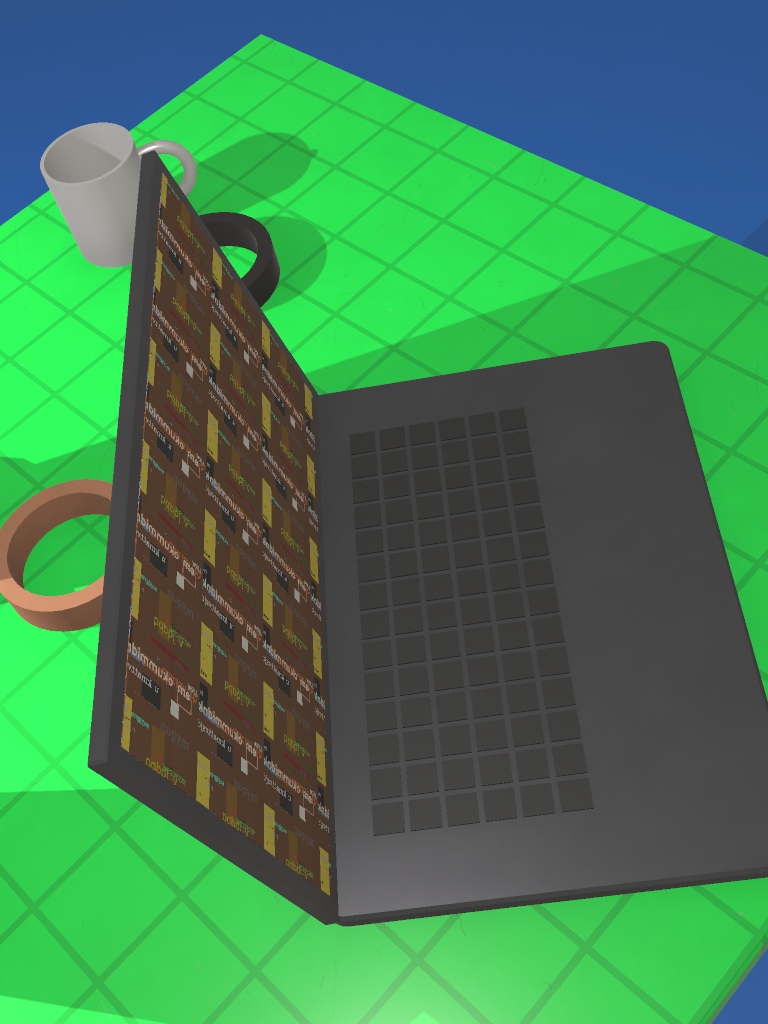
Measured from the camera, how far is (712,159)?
1854 millimetres

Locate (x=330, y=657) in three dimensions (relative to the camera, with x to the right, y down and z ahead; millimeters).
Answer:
(-30, 81, 668)

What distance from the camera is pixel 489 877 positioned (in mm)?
582

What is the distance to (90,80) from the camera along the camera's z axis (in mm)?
2271

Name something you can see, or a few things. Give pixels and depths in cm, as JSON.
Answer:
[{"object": "laptop", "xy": [416, 615], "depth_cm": 67.3}]

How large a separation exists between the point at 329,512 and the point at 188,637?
23.0 centimetres

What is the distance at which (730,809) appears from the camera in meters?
0.581

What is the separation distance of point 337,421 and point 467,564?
142mm

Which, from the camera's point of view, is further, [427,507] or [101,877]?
[427,507]

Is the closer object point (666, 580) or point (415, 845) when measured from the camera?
point (415, 845)

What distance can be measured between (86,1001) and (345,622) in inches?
9.28

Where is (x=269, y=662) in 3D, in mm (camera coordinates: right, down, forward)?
(-56, 74, 585)

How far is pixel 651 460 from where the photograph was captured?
0.708 metres

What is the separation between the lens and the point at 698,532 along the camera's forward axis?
0.674m

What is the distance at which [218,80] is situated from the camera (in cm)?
102.9

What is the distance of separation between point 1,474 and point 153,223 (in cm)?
28.1

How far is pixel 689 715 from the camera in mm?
613
